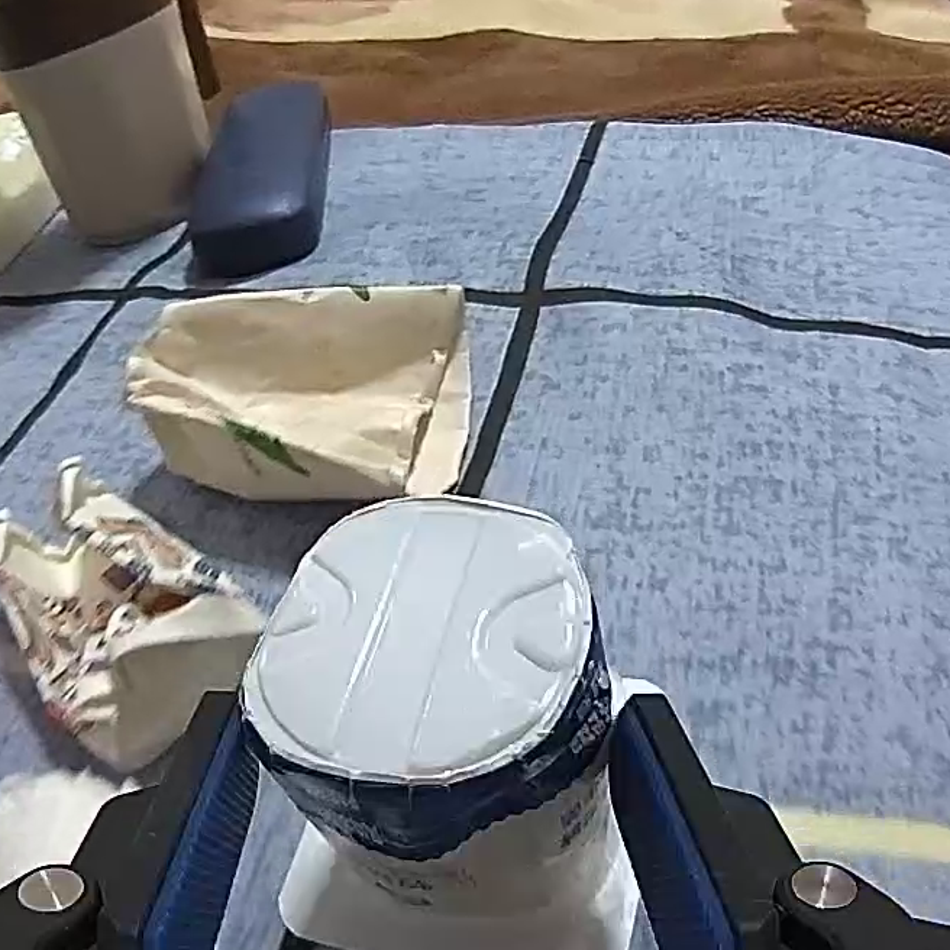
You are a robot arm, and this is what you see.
1. Imagine sliding the flattened carton at pixel <313, 385> to where the upside-down white yogurt cup at pixel <429, 697> is: how far left/right, up/down and forward/back does it go, by the camera's axes?
right: 0.033 m, down: 0.056 m and back: 0.158 m
2. Is the flattened carton at pixel <313, 385> narrower than 0.05 m or not?
no
